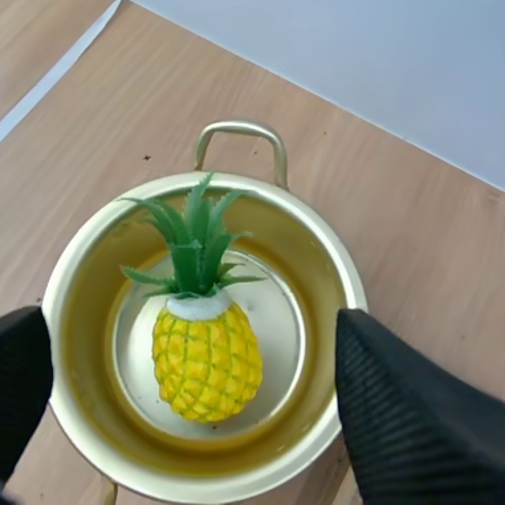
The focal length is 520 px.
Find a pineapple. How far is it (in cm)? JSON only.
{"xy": [208, 362], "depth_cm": 26.0}
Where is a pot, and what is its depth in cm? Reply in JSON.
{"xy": [163, 457], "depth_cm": 24.6}
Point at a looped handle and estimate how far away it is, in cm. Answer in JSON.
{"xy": [245, 127], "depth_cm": 28.6}
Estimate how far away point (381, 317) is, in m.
0.334
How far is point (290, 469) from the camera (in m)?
0.230
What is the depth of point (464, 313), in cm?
33.8
